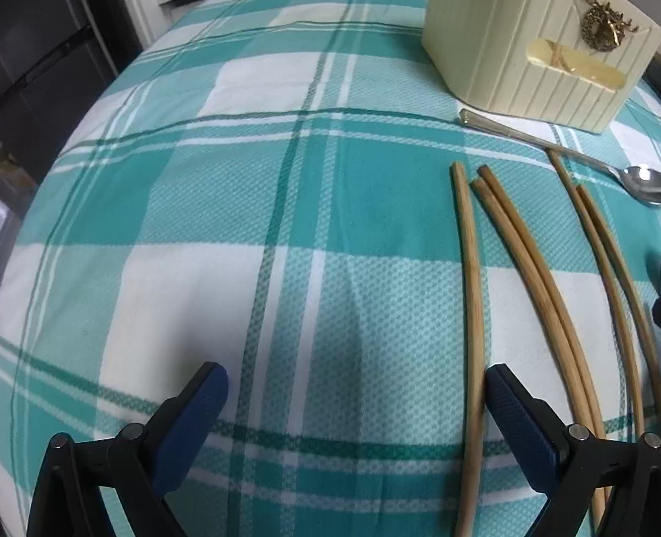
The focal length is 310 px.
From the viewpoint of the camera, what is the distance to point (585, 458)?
45mm

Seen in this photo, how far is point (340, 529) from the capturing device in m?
0.081

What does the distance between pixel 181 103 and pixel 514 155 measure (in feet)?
0.757

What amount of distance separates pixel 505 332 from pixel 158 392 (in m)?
0.146

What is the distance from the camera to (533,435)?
0.062 m

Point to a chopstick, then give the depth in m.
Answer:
[471, 327], 0.109 m

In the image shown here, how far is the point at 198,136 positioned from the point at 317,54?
117mm

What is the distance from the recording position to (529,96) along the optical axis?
0.474ft

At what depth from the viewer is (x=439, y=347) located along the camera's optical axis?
0.109 metres

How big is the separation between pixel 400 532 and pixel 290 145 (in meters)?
0.185

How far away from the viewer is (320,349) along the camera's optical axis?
11.1 cm

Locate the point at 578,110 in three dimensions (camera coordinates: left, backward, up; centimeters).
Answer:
(-17.5, -14.4, 11.7)

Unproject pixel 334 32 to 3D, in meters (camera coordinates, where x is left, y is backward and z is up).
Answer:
(0.002, -0.221, 0.217)

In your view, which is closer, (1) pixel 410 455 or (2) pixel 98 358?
(1) pixel 410 455

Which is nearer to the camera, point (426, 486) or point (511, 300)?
point (426, 486)

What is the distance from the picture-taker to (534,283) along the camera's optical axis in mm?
112

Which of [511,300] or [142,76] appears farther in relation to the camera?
[142,76]

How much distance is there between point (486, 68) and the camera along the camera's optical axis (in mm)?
137
